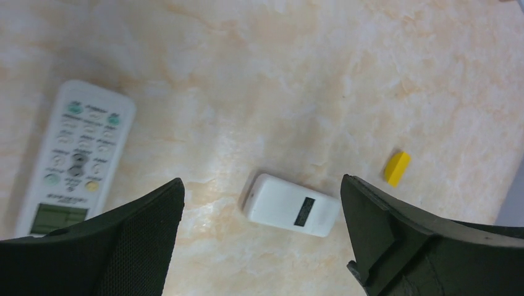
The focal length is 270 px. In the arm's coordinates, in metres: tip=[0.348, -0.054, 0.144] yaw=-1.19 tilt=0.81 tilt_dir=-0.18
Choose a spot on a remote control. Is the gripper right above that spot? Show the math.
Remote control: at (82, 145)
Where the gripper would land: (202, 143)
Gap right in the image ≈ -0.095 m
Gap up in the image ≈ 0.011 m
Image right, in the arm's axes = (cos(yaw), sin(yaw)) = (cos(-1.19), sin(-1.19)) = (0.372, -0.928)
Image up, in the arm's axes = (-sin(yaw), cos(yaw)) = (0.928, 0.372)
Move = gap right · image right + gap up · image up = -0.095 · (0.372, -0.928) + 0.011 · (0.928, 0.372) = (-0.025, 0.092) m
Target = tip + move = (0.348, -0.054) + (-0.025, 0.092) = (0.323, 0.038) m
Distance to move = √((-0.025)² + 0.092²) = 0.095 m
Lined up (within 0.02 m)? 0.095 ≥ 0.02, so no
